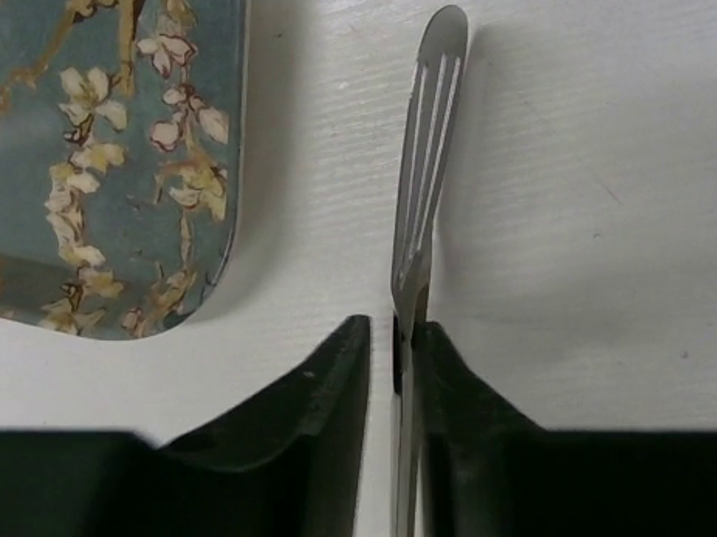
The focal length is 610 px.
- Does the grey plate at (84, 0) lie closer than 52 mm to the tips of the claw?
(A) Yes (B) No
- (B) No
